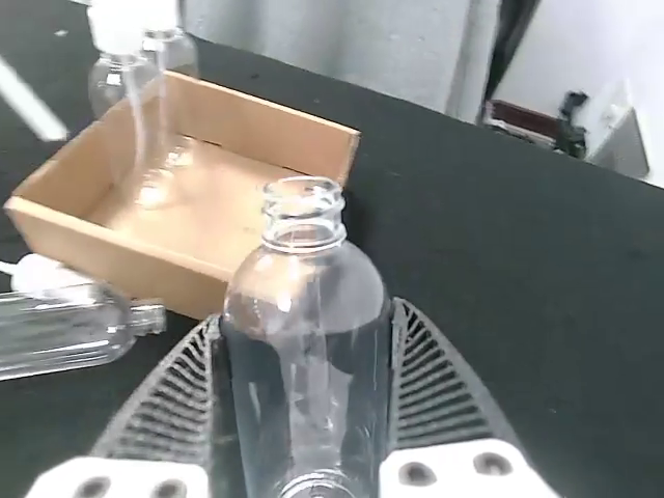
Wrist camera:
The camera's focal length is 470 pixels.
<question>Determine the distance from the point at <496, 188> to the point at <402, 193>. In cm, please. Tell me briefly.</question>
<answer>The straight-line distance between the point at <496, 188> and the point at <402, 193> is 7.7 centimetres.</answer>
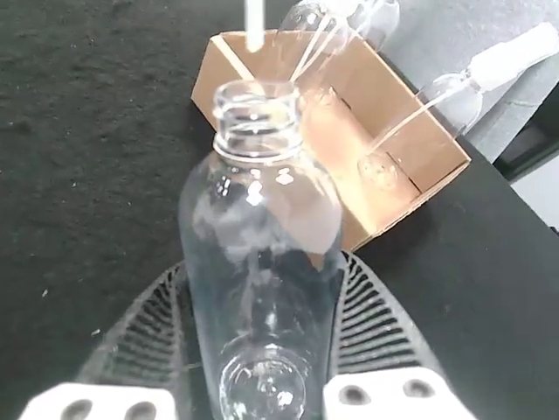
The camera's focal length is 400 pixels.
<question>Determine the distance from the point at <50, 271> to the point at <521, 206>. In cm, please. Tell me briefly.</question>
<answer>The straight-line distance between the point at <50, 271> and the point at <521, 206> is 39.7 centimetres.</answer>
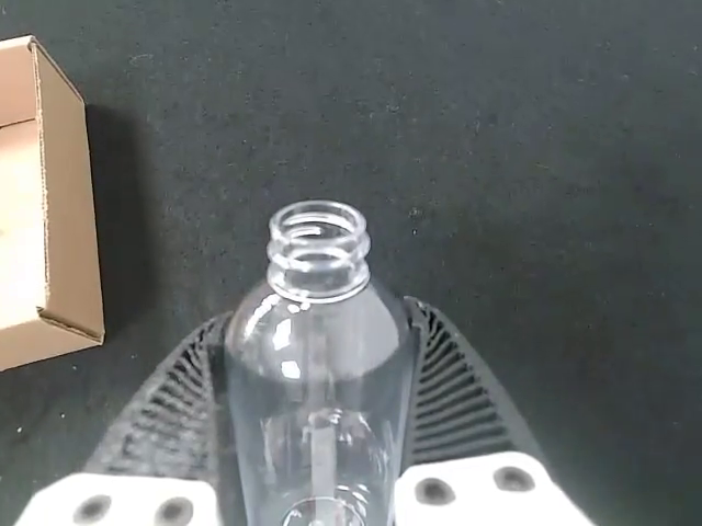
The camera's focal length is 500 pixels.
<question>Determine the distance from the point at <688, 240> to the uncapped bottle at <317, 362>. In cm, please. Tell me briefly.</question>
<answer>The straight-line distance between the point at <688, 240> and the uncapped bottle at <317, 362> is 20.6 centimetres.</answer>
